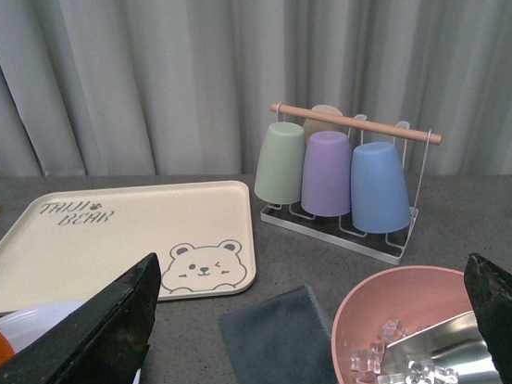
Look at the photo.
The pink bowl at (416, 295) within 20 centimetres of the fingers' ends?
nope
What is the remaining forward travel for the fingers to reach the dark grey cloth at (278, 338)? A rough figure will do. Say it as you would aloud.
nineteen centimetres
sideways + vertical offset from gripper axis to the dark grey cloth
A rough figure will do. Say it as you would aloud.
one centimetre left and twenty-nine centimetres down
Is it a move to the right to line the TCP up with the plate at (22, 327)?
nope
